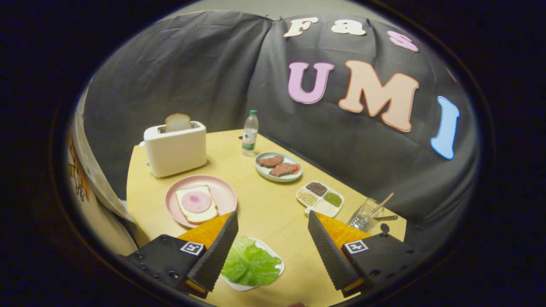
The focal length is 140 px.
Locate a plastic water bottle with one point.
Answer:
(250, 133)

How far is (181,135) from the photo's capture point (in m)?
0.357

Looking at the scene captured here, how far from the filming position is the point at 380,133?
0.469m

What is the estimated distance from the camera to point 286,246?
0.285 m

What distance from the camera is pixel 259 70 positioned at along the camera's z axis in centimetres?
81.3

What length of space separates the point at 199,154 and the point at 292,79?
68.4 centimetres

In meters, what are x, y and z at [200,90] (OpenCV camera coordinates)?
(-0.516, -0.530, 0.732)

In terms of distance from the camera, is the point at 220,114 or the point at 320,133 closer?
the point at 320,133

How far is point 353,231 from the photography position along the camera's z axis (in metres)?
0.088

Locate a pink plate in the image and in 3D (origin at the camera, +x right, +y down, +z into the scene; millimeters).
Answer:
[223, 192], at (-161, 115, 392)

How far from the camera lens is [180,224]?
0.837ft

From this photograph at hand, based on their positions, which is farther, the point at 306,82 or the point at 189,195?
the point at 306,82

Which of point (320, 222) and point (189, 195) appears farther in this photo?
point (189, 195)

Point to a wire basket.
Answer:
(364,216)

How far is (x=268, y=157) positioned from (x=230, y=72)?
75.6 cm

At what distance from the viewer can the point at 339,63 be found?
481 mm

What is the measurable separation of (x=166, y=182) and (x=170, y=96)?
692 mm

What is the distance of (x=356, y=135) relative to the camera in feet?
1.812

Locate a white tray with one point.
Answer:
[281, 268]

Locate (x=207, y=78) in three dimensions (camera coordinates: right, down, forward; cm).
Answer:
(-46.6, -62.5, 70.4)

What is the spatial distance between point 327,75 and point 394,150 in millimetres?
517

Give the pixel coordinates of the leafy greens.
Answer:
[249, 263]

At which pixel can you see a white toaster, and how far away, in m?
(175, 149), 0.359 m
